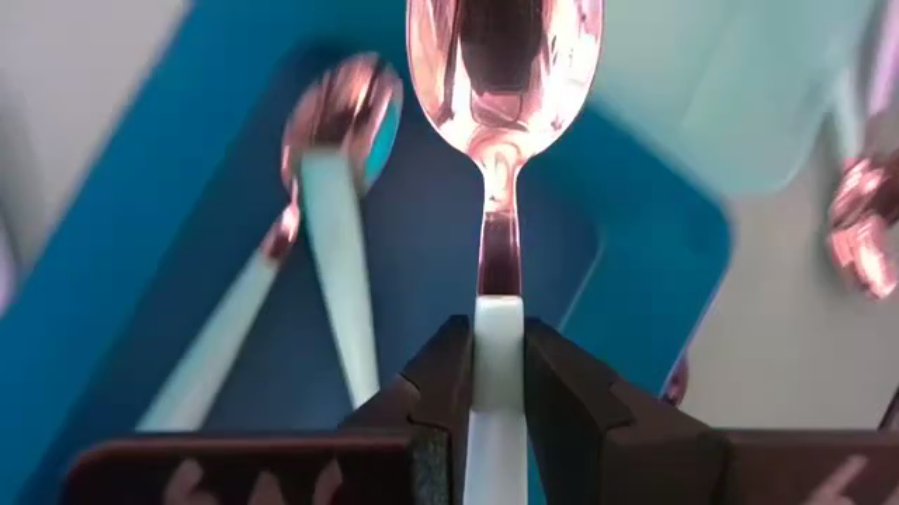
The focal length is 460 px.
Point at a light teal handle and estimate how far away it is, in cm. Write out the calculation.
Location: (332, 219)
Opposite edges: (321, 281), (366, 274)
Apparent size = sqrt((366 - 321)**2 + (281 - 274)**2) = 46 px
Real size ~ 1.8 cm
Distance = focal length * real size / apparent size = 460 * 1.8 / 46 = 18.0 cm
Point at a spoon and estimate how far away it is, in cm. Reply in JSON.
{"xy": [363, 125], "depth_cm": 17.5}
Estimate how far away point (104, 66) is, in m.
0.160
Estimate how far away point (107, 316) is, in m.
0.160
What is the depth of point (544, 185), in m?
0.213
